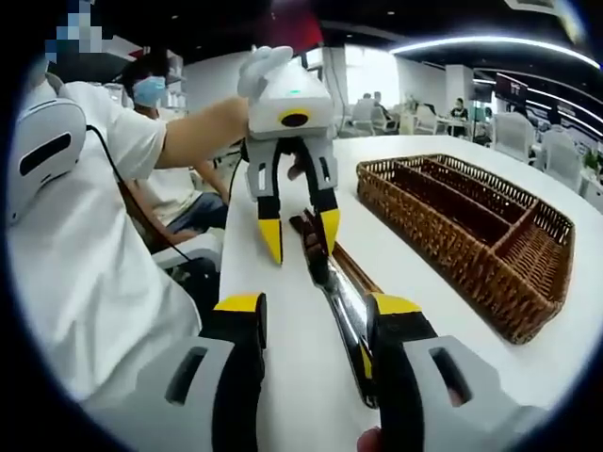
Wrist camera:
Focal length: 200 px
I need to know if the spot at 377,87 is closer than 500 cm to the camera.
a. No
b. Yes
b

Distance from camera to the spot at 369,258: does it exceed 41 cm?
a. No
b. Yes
a

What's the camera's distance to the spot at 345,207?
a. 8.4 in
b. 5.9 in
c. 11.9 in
c

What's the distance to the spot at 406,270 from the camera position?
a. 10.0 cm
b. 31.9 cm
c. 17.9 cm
c

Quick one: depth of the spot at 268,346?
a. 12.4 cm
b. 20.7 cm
a

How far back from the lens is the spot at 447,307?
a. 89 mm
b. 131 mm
b

